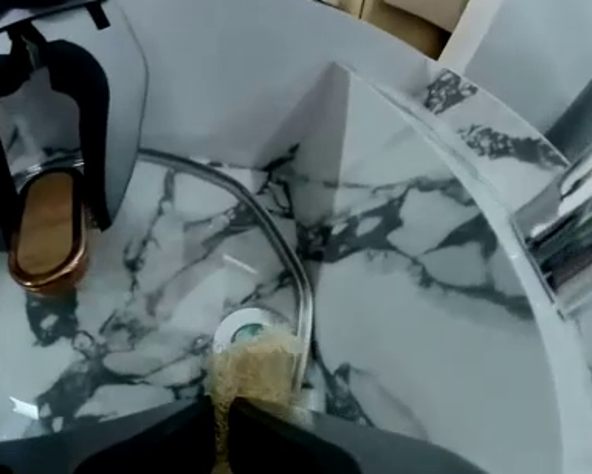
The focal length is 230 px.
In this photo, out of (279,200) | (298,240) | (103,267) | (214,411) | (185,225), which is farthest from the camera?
(279,200)

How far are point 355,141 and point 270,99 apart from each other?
109 mm

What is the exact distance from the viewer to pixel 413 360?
87 mm

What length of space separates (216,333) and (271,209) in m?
0.14

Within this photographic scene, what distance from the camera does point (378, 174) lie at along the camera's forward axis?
133mm

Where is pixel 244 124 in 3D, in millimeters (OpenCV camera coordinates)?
(-47, -117, 232)

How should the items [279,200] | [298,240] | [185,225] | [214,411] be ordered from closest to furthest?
[214,411]
[185,225]
[298,240]
[279,200]

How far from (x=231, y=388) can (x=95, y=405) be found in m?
0.08

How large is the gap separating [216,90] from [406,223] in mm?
198

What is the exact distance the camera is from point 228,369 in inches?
4.08

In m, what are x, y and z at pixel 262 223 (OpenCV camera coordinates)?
(-0.030, -0.013, 0.220)

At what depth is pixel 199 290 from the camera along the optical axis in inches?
5.94

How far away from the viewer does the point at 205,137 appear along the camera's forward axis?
0.763 ft

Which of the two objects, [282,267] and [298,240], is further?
[298,240]

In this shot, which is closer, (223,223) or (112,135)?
(112,135)

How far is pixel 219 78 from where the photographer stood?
0.19 meters

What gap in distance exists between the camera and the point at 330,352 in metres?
0.14

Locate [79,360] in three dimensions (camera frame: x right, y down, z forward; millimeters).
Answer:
(-124, 70, 85)

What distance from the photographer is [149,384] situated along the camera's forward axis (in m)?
0.10

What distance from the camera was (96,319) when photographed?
0.10 m

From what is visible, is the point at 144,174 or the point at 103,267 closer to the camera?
the point at 103,267

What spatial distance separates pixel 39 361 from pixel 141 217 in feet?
0.44

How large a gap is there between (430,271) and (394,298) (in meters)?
0.02
